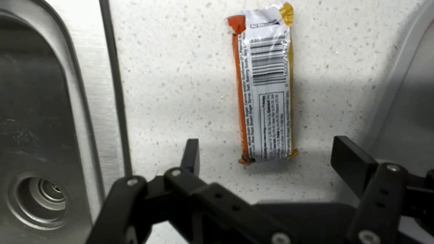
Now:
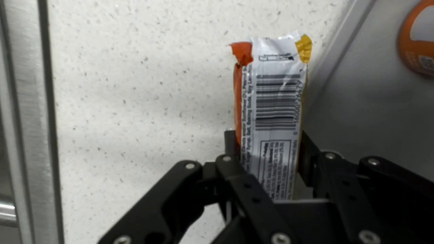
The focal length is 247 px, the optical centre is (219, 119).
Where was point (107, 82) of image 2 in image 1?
[176, 147]
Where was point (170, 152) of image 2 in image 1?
hidden
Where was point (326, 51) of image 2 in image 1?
[379, 95]
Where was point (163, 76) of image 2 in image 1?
[226, 135]
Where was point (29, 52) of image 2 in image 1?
[110, 132]
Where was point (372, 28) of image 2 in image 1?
[420, 67]
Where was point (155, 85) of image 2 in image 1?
[219, 144]
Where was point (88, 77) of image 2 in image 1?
[160, 145]
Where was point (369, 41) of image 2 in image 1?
[418, 78]
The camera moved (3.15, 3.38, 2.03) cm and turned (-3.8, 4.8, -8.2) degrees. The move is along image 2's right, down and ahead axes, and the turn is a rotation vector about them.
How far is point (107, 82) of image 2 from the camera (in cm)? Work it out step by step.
Same point in image 1: (176, 147)
Lens distortion: small
Without the rotation = (176, 147) rotated by (3.8, -4.8, 8.2) degrees = (152, 123)
Parallax in x = 152 - 107 = 45 px
Pixels from centre = 152 - 219 = -67 px
Depth = (focal length × move right - pixels from centre × move ahead) / parallax = (247 × 3.15 - (-67) × 2.03) / 45 = (778.05 - (-136.01)) / 45 = 914.06 / 45 = 20.3 cm
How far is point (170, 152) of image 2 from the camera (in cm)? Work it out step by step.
Same point in image 1: hidden, so can't triangulate
Depth ≈ 22.3 cm
